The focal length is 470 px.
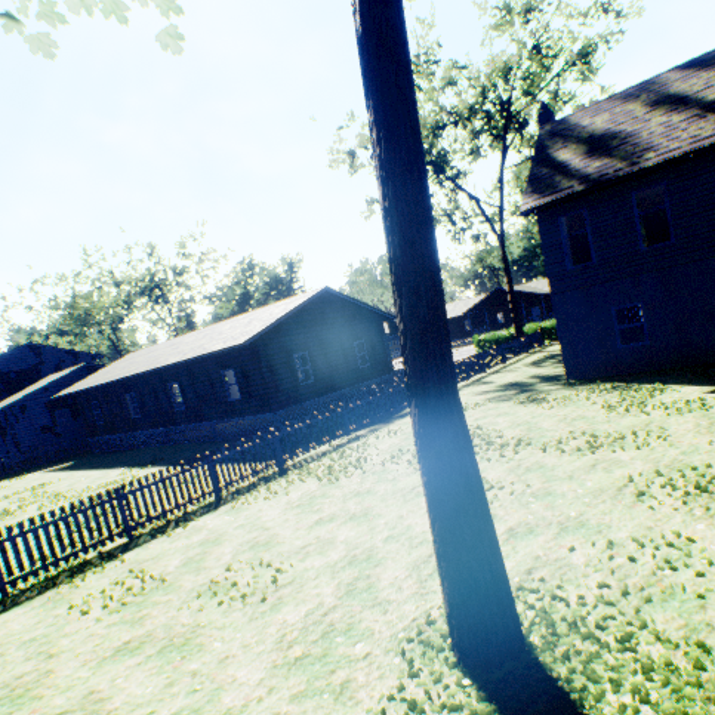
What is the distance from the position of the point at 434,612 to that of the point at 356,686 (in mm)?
1317

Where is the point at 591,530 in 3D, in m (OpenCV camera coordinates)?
(3.28, 2.44, 6.36)

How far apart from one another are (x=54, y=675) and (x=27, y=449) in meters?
35.9

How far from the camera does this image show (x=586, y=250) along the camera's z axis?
18.3 metres

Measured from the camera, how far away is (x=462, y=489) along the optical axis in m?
4.16

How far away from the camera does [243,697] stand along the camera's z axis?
460 cm

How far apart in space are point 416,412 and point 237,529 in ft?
23.7

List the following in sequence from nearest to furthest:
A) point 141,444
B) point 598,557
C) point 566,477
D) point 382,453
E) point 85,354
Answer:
point 598,557
point 566,477
point 382,453
point 141,444
point 85,354

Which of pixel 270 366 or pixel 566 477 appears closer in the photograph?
pixel 566 477

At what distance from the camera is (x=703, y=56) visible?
62.3ft

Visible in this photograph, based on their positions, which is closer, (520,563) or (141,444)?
(520,563)

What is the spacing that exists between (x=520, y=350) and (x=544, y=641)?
31.4 meters

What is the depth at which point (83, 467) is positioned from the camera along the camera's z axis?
89.6ft

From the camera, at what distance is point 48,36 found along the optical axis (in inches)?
352

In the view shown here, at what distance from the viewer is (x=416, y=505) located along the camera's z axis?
8.91m

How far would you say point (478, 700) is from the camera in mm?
3821

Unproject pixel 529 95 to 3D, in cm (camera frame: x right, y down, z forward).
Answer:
(1078, -1624, 3063)

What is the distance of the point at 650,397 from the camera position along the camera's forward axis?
12947 mm

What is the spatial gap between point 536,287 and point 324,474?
59861 mm

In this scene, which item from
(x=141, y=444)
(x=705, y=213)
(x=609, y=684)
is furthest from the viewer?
(x=141, y=444)

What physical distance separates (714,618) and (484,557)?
89.6 inches

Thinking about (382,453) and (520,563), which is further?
(382,453)

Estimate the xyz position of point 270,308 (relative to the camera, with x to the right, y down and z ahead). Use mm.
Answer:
(-4898, -2649, 27197)
